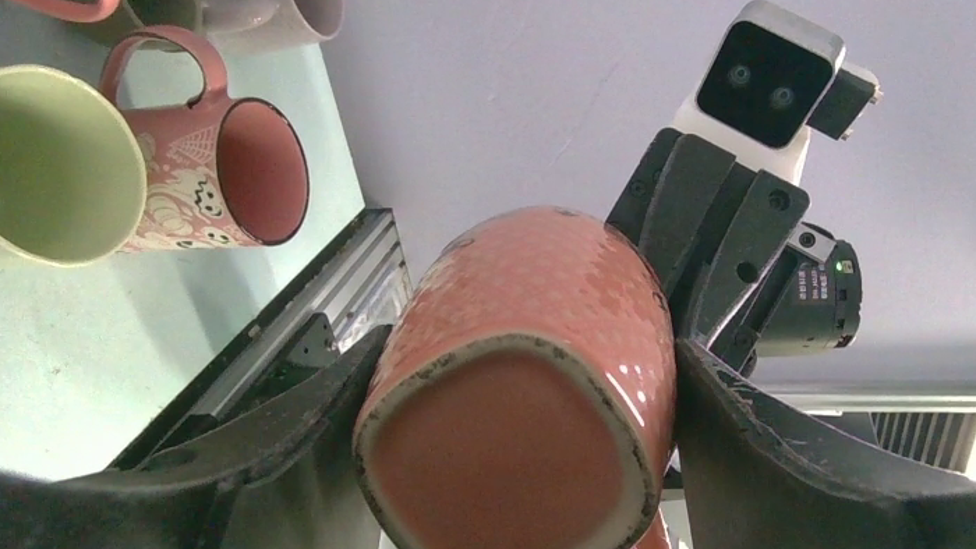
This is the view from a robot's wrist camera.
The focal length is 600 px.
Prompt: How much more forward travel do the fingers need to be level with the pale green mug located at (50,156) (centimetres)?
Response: Something like 15.8 cm.

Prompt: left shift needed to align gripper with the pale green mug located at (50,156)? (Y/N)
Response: Y

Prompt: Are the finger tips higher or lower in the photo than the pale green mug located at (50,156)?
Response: The finger tips are lower in the photo.

